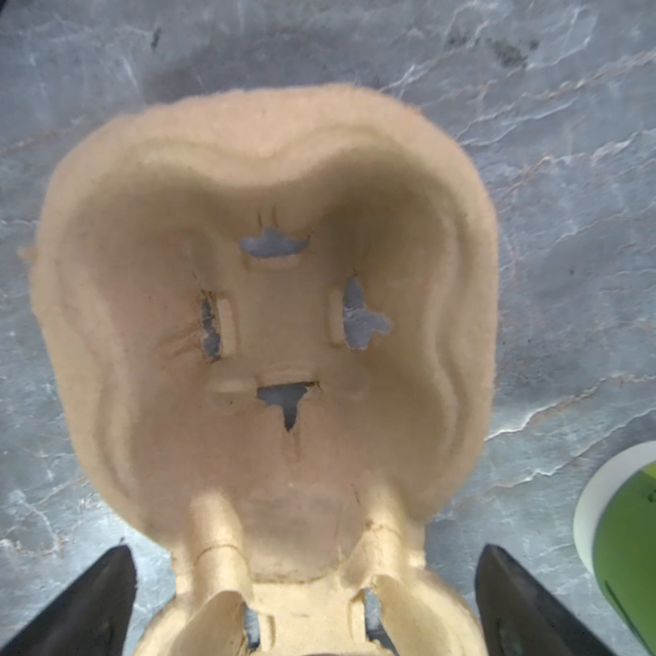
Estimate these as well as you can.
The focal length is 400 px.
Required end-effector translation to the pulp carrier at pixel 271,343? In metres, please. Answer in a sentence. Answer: For the tool tip to get to the pulp carrier at pixel 271,343, move it 0.009 meters to the left, 0.029 meters up and 0.054 meters forward.
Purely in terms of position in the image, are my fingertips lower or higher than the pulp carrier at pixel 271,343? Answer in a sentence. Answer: The fingertips are lower in the image.
